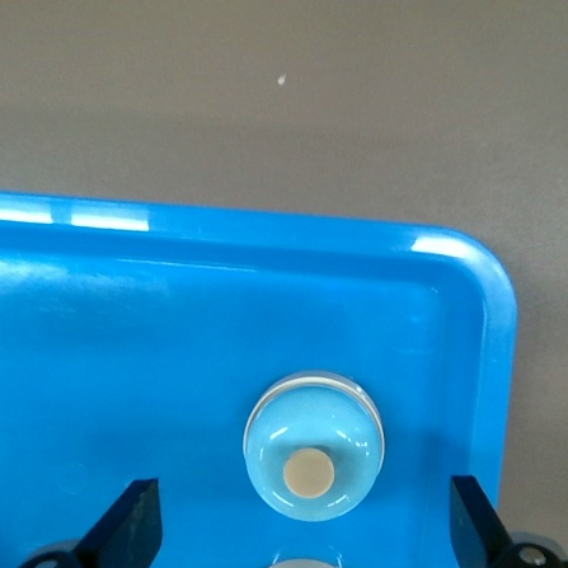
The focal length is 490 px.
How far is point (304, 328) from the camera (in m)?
0.231
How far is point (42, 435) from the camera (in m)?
0.238
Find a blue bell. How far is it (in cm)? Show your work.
Location: (314, 464)
Endpoints: (314, 371), (314, 520)
Span in the image = 520 - 371 = 149 px
True span ~ 6.2 cm
Distance from the camera = focal length * true span / span in the image = 490 * 6.2 / 149 = 20.4 cm
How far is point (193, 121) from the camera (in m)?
0.229
